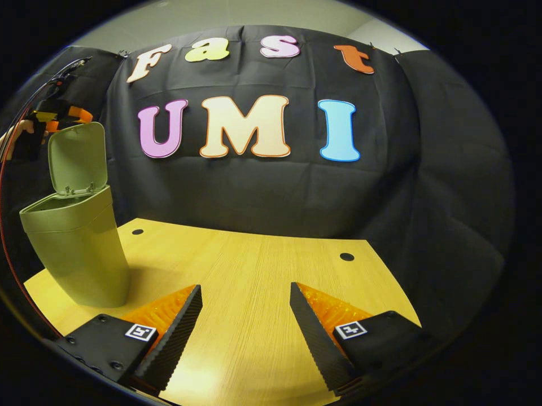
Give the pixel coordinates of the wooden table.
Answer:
[252, 265]

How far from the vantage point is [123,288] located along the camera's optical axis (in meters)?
0.278

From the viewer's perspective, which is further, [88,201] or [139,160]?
[139,160]

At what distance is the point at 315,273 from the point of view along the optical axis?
484 mm

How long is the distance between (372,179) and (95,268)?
90.1 centimetres

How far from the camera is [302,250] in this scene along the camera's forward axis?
0.607 meters

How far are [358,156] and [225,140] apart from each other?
0.510 meters

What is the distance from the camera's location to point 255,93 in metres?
0.608

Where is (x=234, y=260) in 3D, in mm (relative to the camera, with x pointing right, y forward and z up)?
(-104, 515, -192)

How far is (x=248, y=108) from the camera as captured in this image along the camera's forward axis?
0.622 meters

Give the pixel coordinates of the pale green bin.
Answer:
(74,248)

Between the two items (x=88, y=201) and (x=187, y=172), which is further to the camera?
(x=187, y=172)

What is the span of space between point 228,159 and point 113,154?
0.629 m

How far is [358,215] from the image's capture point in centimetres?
71.6

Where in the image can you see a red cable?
[1,226]

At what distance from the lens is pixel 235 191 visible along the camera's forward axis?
703 mm

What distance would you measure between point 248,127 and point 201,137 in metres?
0.190

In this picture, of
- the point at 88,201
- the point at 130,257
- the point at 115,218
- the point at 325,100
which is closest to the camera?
the point at 88,201

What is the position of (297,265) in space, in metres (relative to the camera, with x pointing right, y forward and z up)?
(0.084, 0.518, -0.207)

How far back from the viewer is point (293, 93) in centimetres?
60.5
